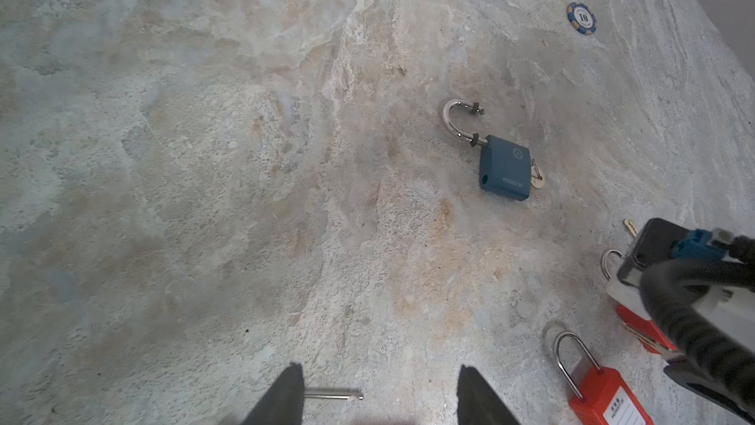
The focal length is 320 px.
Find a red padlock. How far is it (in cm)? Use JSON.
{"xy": [617, 422], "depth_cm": 22.6}
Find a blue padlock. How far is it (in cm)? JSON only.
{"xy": [502, 160], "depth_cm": 26.0}
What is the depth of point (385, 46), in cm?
27.6
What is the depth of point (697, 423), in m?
0.272
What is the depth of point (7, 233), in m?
0.169
